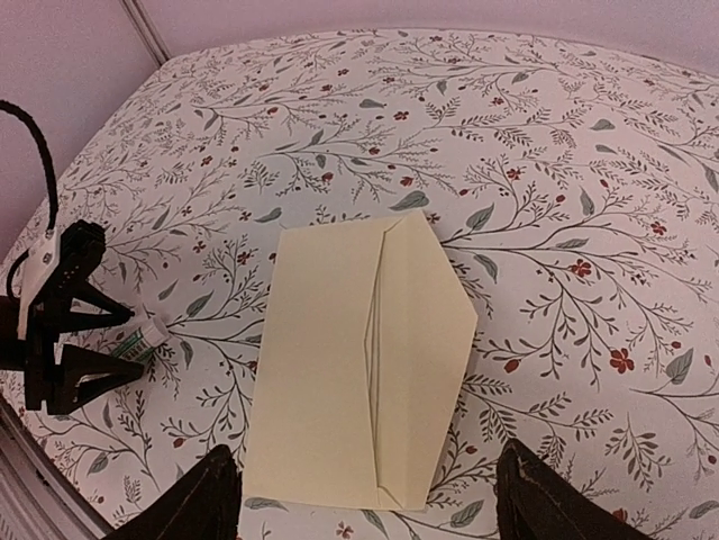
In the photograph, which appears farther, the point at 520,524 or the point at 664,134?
the point at 664,134

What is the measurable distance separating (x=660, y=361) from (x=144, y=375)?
0.405 metres

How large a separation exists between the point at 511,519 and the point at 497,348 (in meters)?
0.168

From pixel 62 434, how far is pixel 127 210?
0.279 metres

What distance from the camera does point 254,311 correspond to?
0.978 ft

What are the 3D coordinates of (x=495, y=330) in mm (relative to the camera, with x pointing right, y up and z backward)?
(91, -42, -247)

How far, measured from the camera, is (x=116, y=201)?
0.440 metres

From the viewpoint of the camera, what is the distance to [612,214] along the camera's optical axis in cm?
27.0

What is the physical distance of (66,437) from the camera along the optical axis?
0.270m

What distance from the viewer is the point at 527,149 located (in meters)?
0.326

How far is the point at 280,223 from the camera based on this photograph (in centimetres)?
34.2

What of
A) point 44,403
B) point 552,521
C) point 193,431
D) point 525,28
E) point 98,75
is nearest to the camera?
point 552,521

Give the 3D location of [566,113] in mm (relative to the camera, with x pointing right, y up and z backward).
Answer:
(217, 163, -342)

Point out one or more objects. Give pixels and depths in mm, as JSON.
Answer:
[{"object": "floral table", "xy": [539, 169], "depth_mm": 310}]

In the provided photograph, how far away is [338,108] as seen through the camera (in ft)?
1.378

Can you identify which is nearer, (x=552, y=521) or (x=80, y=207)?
(x=552, y=521)

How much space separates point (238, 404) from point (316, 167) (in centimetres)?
23.4

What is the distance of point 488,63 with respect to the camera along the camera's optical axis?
0.416 m
